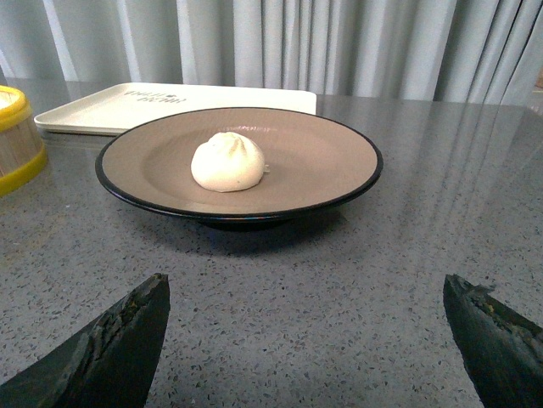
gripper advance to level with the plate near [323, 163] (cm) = 20.1
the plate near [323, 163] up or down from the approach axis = down
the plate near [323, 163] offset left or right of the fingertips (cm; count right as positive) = 3.7
